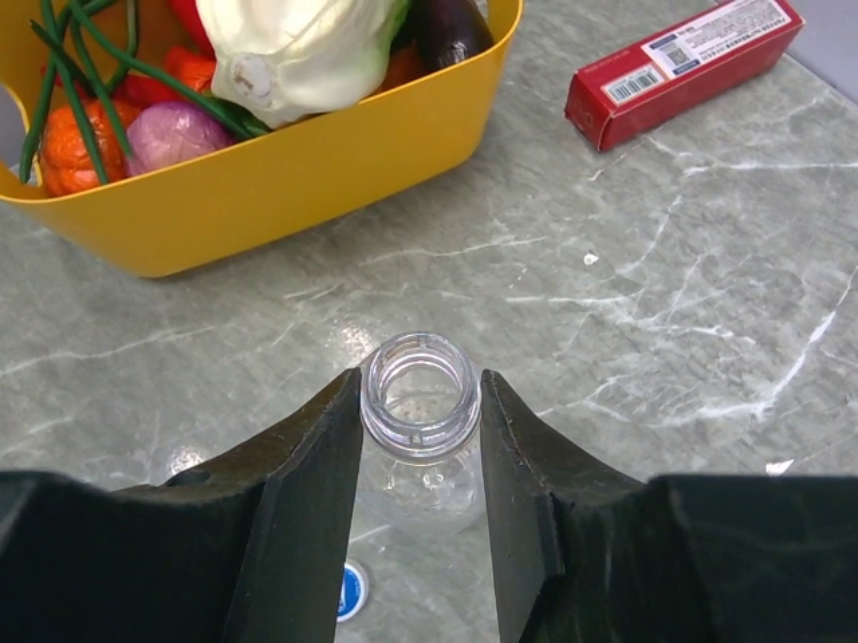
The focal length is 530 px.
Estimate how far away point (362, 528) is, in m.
0.305
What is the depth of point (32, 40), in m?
0.333
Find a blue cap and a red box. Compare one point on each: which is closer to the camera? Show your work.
Blue cap: at (355, 583), depth ≈ 28.8 cm
Red box: at (624, 94), depth ≈ 37.4 cm
Compare the depths: 28.8 < 37.4
Answer: blue cap
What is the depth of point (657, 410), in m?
0.334
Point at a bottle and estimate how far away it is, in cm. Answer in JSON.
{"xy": [412, 448], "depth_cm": 14.0}
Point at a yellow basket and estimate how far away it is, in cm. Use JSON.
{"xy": [174, 220], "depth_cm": 28.7}
